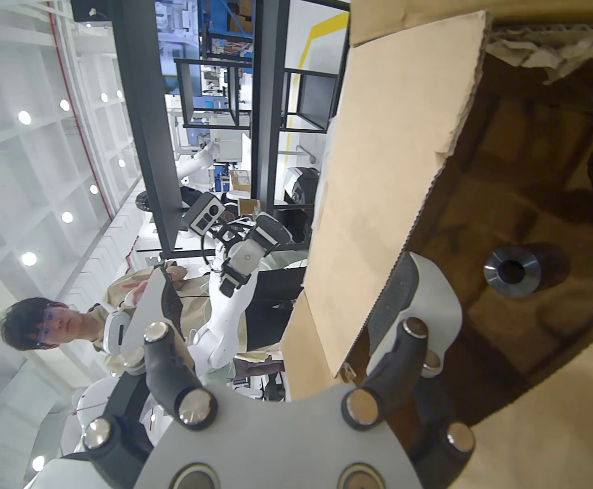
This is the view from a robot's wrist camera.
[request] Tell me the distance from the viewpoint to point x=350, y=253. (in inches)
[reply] ~6.6 in
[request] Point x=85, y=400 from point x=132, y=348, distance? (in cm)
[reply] ~53.2 cm
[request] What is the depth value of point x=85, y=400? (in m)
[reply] ~0.400 m
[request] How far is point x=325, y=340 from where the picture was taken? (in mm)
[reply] ~216 mm
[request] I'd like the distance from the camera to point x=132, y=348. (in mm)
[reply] ~78 mm
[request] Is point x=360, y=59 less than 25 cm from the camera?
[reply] yes
